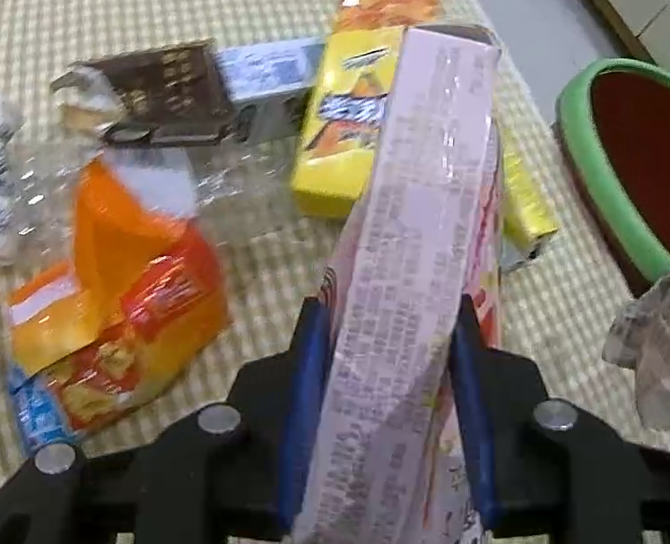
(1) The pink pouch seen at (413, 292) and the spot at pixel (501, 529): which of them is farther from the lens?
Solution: The pink pouch seen at (413, 292) is more distant.
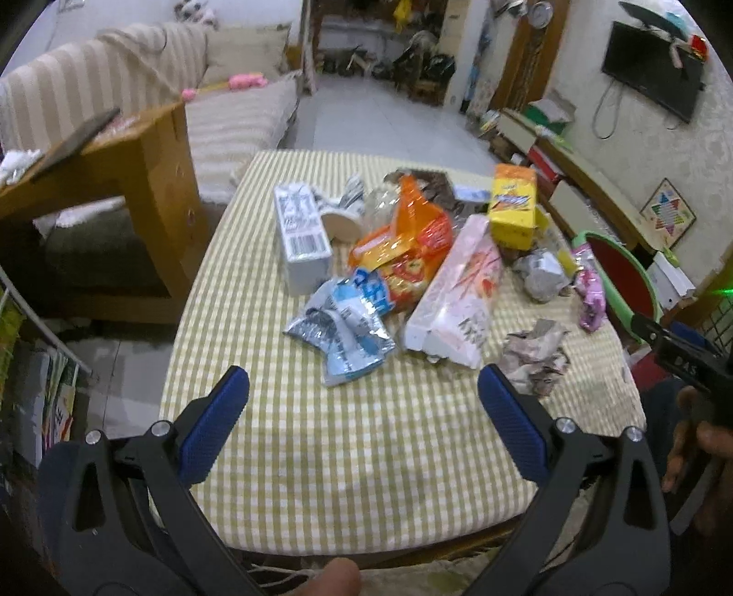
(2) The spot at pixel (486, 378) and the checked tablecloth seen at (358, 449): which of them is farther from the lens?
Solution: The checked tablecloth seen at (358, 449) is more distant.
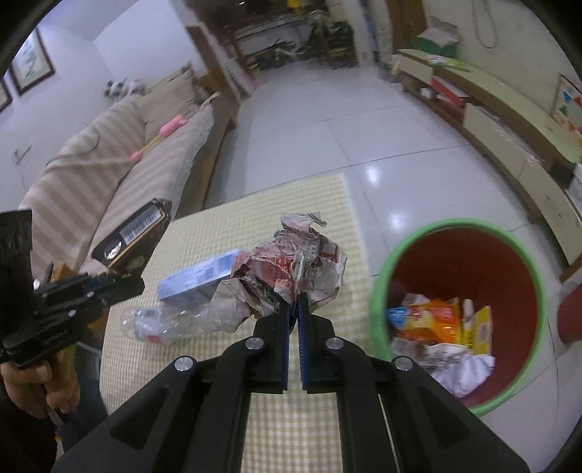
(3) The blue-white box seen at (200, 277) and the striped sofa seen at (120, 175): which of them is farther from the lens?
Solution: The striped sofa is more distant.
